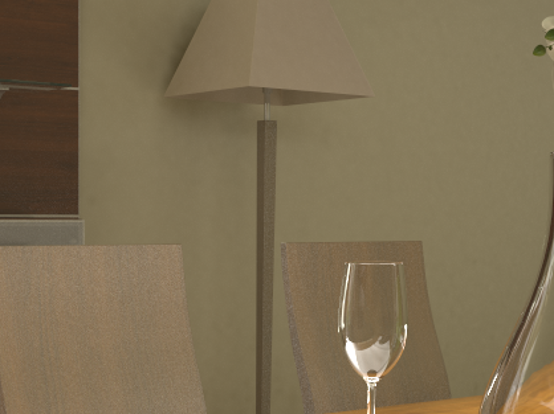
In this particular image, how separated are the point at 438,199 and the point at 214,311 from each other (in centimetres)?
116

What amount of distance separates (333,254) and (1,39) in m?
1.81

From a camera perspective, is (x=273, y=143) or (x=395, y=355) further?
(x=273, y=143)

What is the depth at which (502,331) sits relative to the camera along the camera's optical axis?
16.5 ft

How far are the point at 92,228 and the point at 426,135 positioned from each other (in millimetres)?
1539

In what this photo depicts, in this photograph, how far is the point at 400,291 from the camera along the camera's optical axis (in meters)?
1.24

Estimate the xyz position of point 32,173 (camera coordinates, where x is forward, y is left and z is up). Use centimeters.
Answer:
(369, 77, 10)

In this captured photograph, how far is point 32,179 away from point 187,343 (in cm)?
186

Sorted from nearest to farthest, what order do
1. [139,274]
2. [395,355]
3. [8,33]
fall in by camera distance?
1. [395,355]
2. [139,274]
3. [8,33]

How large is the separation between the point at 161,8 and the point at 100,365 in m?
2.35

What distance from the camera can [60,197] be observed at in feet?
12.3

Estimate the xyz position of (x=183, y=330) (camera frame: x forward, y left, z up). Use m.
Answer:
(1.97, 0.16, -0.21)

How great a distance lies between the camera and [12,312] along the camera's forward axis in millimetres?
1798

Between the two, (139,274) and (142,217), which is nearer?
(139,274)

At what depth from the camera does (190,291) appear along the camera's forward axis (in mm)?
4091

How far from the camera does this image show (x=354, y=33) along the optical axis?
14.8ft

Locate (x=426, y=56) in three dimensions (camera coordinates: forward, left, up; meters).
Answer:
(4.74, -0.59, 0.59)

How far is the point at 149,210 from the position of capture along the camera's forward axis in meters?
3.99

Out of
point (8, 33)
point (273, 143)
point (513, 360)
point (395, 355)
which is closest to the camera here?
point (513, 360)

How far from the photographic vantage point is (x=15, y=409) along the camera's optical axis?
5.72ft

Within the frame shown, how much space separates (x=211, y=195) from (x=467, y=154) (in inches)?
50.0

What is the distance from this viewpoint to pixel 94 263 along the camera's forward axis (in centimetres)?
190

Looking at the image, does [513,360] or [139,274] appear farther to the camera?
[139,274]
